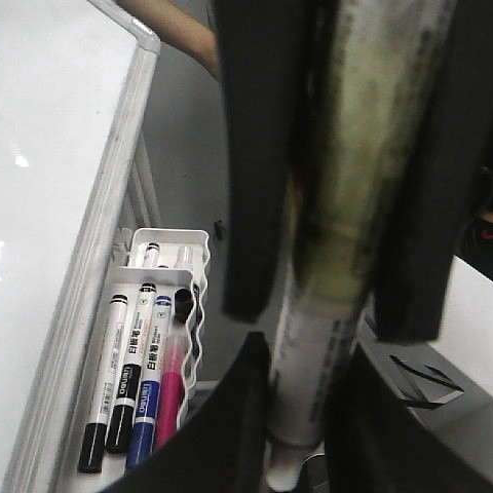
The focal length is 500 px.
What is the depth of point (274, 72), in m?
0.071
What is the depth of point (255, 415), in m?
0.080
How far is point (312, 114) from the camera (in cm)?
7.6
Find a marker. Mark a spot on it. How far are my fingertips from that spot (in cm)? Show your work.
Where the fingertips would meet: pixel (298, 369), depth: about 11.6 cm
Marker: pixel (90, 457), depth: about 35.5 cm
Forward = object depth - fingertip depth = 35.5 - 11.6 = 23.9 cm
Right of the fingertips: about -14.5 cm
Down from the fingertips: about 12.8 cm
Straight-line distance = sqrt(forward^2 + right^2 + down^2) = sqrt(23.9^2 + (-14.5)^2 + 12.8^2) = 30.7 cm
